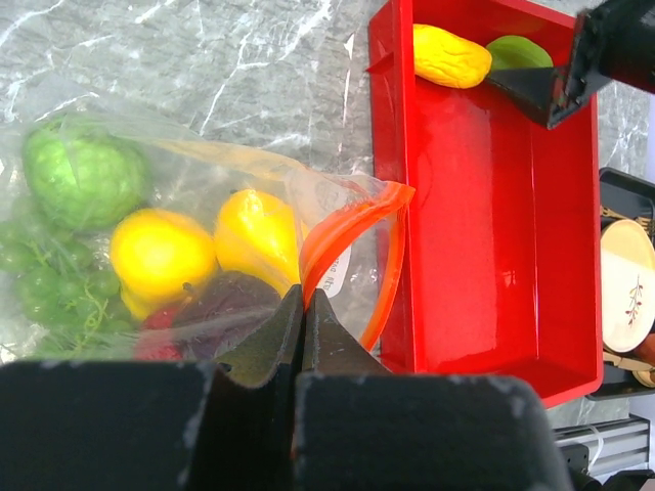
What's the minimum gripper opening that fits around the green leafy ball? (Unit: mm) Return JSON. -> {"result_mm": 70}
Depth reading at the green leafy ball? (Unit: mm) Return JSON. -> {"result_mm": 244}
